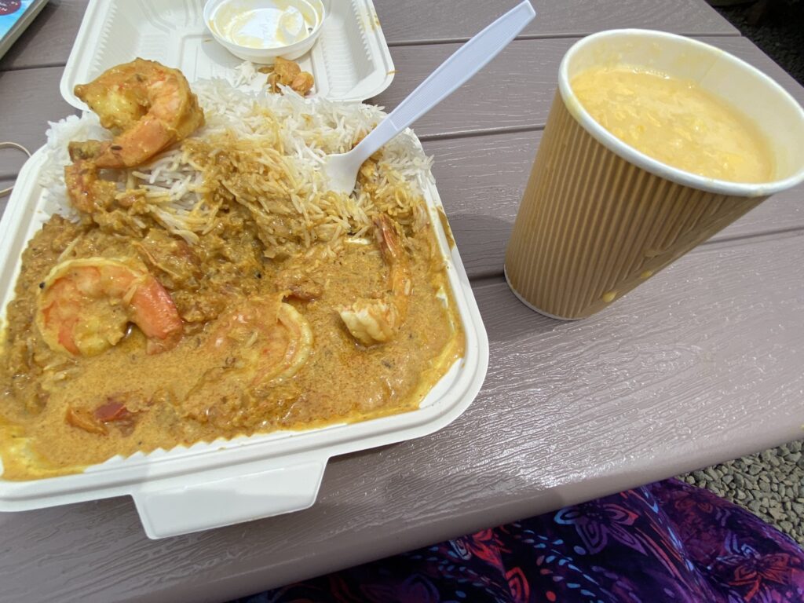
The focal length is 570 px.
closer to camera: the cooked shrimp @ (104, 307) or the white rice mound @ (297, 161)?
the cooked shrimp

Measure the cooked shrimp @ (104, 307) for me, longest side. Report lengths in mm.
about 58 mm

I'd like the real length of the white rice mound @ (297, 161), please. Report lengths in mm.
about 186 mm

